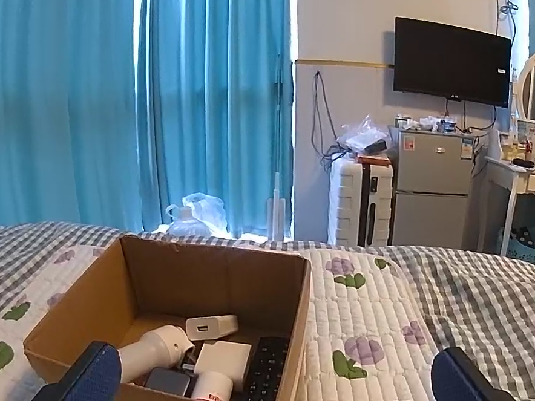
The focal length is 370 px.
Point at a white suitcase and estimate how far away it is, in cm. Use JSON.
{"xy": [361, 203], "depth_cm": 174.6}
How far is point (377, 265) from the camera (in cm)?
54.4
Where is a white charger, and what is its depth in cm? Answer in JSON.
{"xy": [207, 327], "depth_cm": 37.5}
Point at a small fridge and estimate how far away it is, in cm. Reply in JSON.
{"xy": [432, 189], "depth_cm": 171.3}
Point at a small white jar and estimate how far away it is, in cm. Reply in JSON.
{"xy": [212, 387], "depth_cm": 31.5}
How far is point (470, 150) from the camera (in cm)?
163.7
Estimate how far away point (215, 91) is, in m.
2.105
